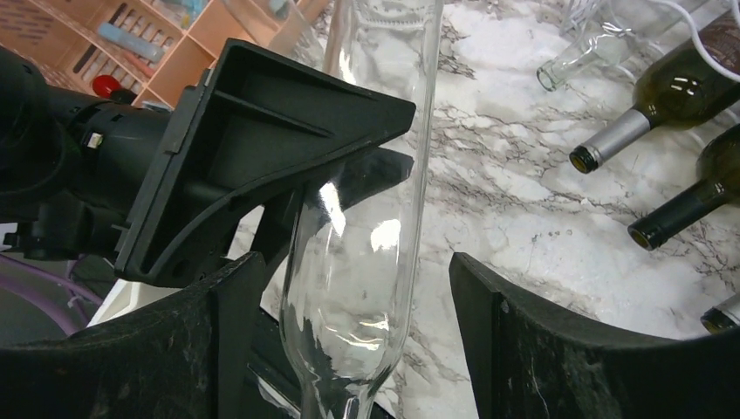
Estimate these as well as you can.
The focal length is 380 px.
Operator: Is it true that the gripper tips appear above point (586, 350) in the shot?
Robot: yes
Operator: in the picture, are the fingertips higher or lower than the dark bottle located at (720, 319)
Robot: higher
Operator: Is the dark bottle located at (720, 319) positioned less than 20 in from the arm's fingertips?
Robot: yes
